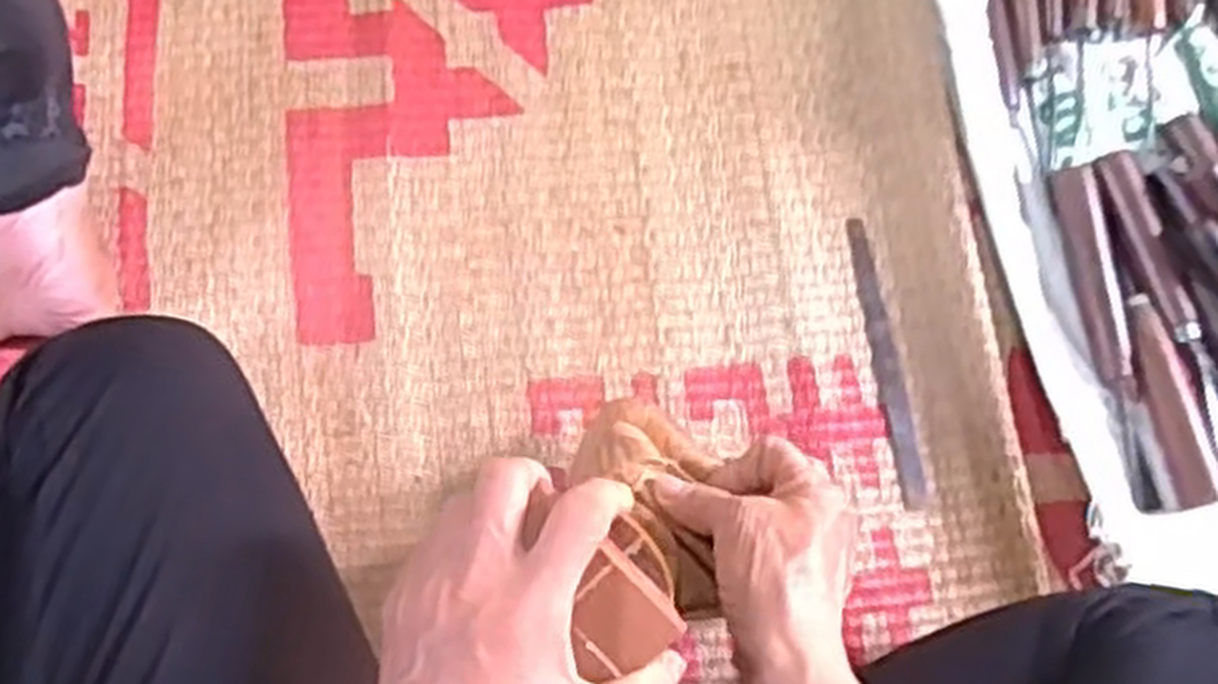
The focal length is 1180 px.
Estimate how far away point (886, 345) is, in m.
0.644
